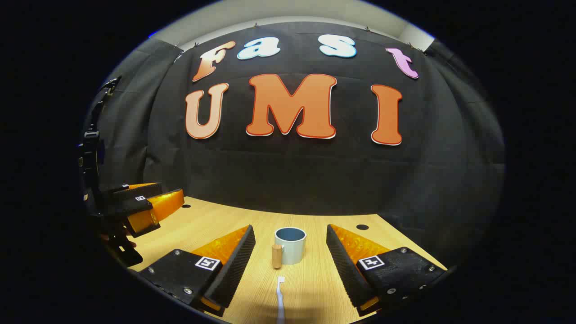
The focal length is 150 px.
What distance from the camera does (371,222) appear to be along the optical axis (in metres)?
0.467

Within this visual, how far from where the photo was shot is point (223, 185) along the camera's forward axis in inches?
25.19

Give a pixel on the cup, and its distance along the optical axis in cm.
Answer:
(290, 245), 26.1 cm

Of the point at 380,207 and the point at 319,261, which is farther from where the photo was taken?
the point at 380,207

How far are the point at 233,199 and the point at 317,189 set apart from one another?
40.5 centimetres

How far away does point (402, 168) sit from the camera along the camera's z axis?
1.704 ft

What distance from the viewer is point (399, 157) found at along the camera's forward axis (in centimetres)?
51.3

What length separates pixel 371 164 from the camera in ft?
1.780

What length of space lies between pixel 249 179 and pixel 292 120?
0.337m

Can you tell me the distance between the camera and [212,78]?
1.687 ft

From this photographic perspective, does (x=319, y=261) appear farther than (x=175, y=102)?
No

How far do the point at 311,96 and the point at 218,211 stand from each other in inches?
27.01

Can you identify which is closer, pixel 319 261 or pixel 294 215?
pixel 319 261

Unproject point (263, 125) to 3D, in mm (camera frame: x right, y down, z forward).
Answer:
(-101, -184, 558)

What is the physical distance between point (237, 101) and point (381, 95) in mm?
635

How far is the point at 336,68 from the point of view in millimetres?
465

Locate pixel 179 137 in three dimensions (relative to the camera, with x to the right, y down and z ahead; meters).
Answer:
(-0.603, -0.174, 0.614)

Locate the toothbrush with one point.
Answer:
(281, 299)

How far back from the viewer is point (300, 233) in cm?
30.8
